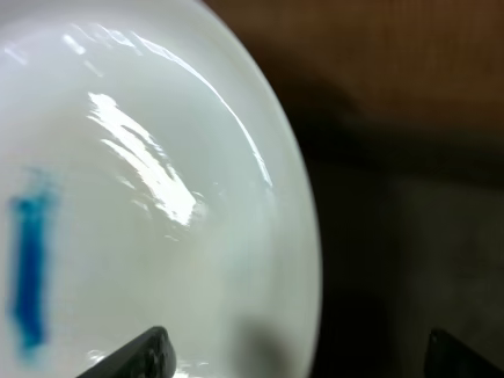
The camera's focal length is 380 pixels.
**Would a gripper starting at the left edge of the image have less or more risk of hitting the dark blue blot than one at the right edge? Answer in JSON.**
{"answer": "more"}

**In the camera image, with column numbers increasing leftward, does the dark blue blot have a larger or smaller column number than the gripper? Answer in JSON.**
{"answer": "larger"}

